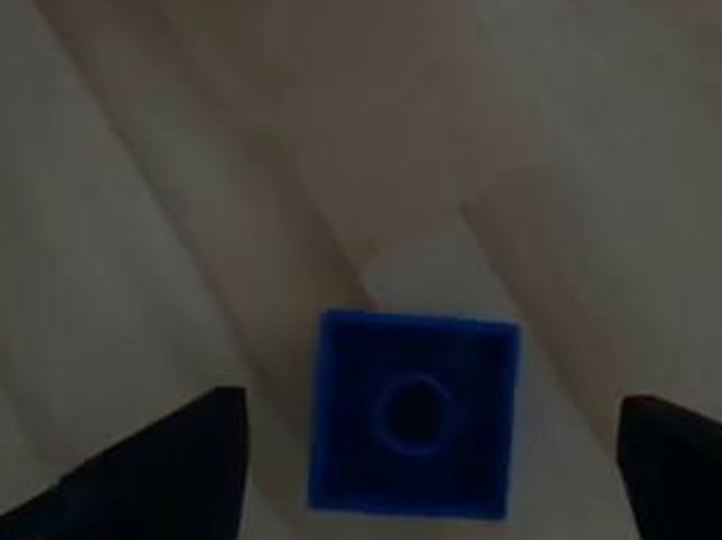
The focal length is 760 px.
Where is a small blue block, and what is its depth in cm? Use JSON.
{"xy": [414, 414], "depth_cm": 12.2}
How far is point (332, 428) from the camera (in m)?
0.123
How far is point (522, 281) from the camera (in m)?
0.146
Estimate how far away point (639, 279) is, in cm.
14.7
